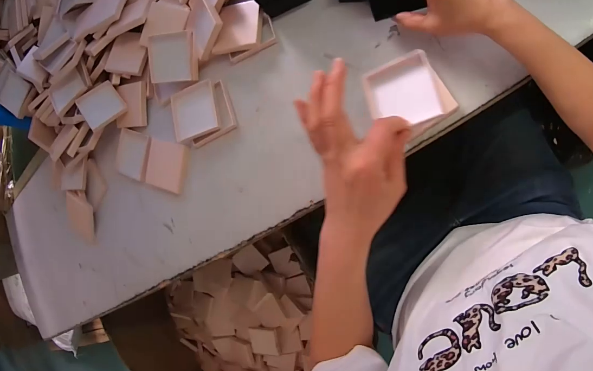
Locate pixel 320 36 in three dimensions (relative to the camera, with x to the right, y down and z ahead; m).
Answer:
(0.030, -0.205, 0.430)

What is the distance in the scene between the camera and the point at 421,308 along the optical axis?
0.340m

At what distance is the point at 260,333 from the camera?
80.6 cm

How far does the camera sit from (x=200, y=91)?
1.513 ft

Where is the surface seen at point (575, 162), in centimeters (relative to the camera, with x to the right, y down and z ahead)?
(53.1, -2.5, 47.7)

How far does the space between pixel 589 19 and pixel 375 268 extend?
53.7 cm

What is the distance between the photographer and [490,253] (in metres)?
0.328

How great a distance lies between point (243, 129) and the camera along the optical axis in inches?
18.45

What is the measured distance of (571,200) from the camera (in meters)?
0.400

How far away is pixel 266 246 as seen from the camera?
89.2 cm

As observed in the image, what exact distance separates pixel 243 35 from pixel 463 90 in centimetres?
31.1

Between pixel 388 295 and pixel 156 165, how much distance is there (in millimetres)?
433

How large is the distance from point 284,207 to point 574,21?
0.501 m

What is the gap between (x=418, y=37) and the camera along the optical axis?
387 mm

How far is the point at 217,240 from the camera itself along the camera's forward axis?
48.9cm

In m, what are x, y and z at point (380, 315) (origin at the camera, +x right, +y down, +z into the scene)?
(0.138, 0.230, 0.540)
